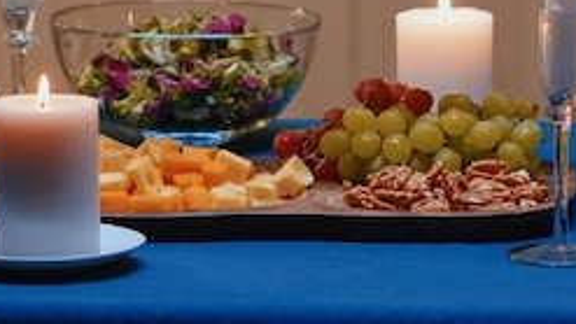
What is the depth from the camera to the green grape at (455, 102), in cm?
234.3
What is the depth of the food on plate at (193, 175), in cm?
225.8
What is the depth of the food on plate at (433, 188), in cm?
223.4
